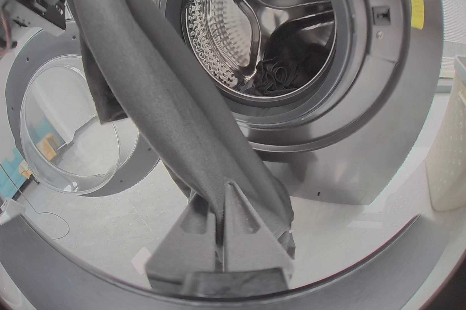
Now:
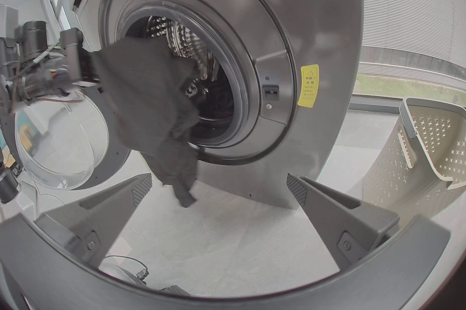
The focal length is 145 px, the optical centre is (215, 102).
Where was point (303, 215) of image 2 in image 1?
[374, 208]
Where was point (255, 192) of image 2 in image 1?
[327, 188]
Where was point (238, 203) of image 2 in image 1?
[299, 207]
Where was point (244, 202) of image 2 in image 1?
[306, 205]
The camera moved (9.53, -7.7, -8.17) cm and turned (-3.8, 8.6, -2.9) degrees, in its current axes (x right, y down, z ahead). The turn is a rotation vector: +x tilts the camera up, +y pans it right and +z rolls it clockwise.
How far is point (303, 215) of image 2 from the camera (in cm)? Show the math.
Same point in image 1: (374, 208)
Lens distortion: too large to triangulate
Depth by eye ≈ 36.0 cm
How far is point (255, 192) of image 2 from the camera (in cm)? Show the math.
Same point in image 1: (327, 188)
Lens distortion: too large to triangulate
Depth by eye ≈ 39.6 cm
